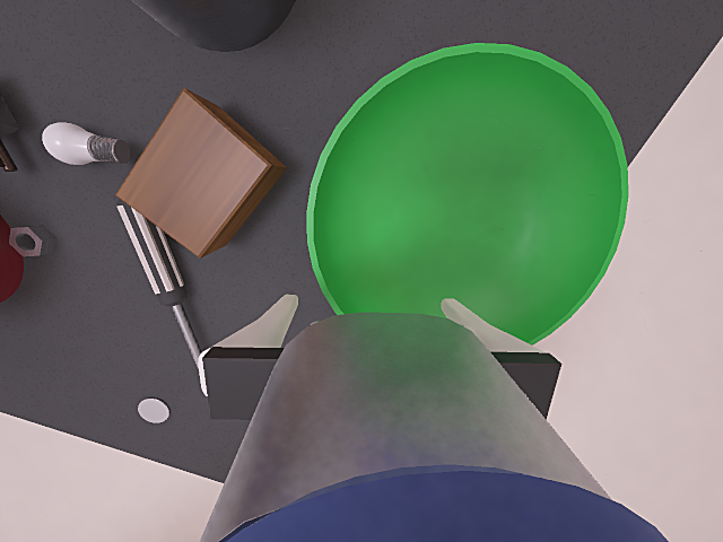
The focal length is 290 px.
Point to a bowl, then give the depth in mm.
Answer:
[470, 192], 158 mm

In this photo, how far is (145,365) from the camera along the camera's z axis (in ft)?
0.632

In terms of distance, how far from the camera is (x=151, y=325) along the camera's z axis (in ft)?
0.603

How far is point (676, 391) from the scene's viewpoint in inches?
8.14

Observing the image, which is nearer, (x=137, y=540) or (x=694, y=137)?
(x=694, y=137)

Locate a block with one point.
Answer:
[200,175]

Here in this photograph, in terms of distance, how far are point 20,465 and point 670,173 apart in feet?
1.575

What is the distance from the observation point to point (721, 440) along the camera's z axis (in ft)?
0.728

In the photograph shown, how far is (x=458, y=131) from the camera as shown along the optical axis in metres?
0.146

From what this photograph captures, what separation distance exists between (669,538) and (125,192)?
0.484 metres

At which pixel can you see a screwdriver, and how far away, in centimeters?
(159, 268), 15.7 centimeters

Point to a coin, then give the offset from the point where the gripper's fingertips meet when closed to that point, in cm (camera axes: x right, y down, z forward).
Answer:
(154,410), offset (-14.9, 8.4, 7.1)

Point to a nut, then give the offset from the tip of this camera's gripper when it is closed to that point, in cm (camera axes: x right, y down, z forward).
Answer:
(26, 243), offset (-19.4, -3.0, 3.3)

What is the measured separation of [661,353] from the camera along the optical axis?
0.197 meters

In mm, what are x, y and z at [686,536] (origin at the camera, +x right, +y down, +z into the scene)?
(289, 237, 255)

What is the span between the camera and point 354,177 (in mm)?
145

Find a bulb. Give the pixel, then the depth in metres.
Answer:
(83, 146), 0.137 metres

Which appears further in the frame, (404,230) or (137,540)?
(137,540)

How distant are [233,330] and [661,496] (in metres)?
0.369

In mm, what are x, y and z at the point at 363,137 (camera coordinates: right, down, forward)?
(1, -62, 133)

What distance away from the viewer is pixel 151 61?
5.54 inches

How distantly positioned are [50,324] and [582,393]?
1.185ft

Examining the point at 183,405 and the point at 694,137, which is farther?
the point at 183,405
